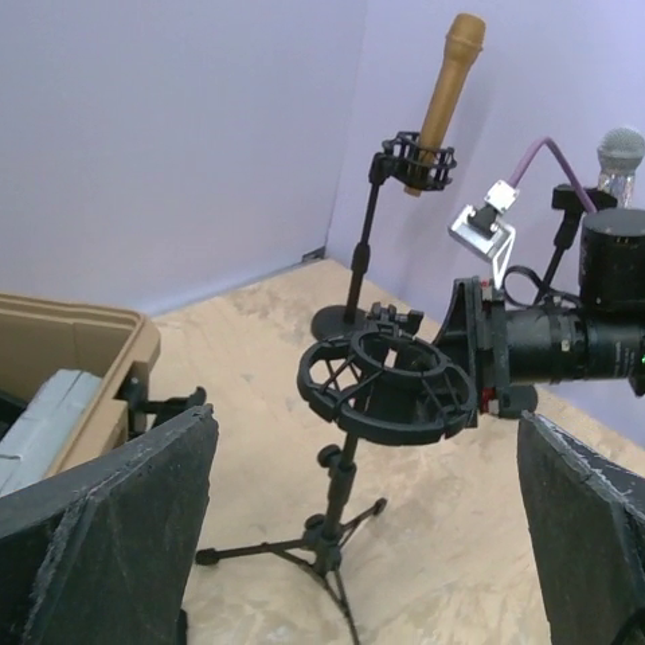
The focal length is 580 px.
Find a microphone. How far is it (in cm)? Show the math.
Position in the image: (621, 148)
Endpoints: (608, 194), (627, 128)
Size in the image = √((627 - 608)² + (194 - 128)²) = 69 px
Actual size ≈ 7.1 cm
Distance from the camera = focal length · actual size / size in the image = 580 · 7.1 / 69 = 59.7 cm
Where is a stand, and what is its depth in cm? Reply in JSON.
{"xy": [395, 161], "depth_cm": 75.8}
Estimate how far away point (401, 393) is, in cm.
28.7
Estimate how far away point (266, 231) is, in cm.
96.0
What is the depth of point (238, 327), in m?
0.841
